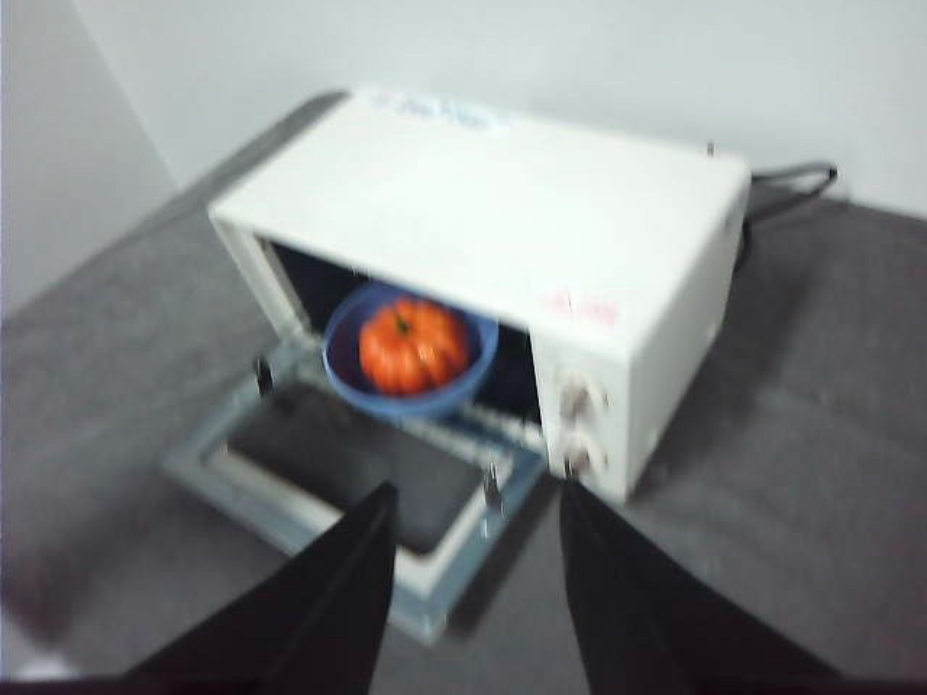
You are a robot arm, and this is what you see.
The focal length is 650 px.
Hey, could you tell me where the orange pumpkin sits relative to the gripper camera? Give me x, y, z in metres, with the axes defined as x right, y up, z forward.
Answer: (-0.045, 0.003, 0.472)
